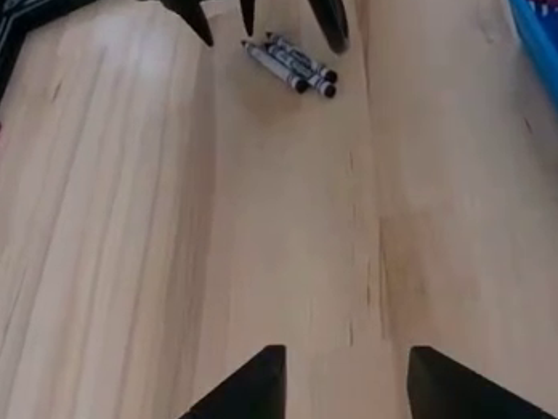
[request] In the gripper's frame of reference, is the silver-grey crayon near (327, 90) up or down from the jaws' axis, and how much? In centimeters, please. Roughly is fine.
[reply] 6 up
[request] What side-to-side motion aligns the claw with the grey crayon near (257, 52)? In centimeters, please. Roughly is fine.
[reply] 5 to the left
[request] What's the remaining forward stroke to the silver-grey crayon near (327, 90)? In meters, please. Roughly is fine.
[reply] 0.28
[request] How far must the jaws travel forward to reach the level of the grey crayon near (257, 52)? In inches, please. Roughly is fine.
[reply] 13
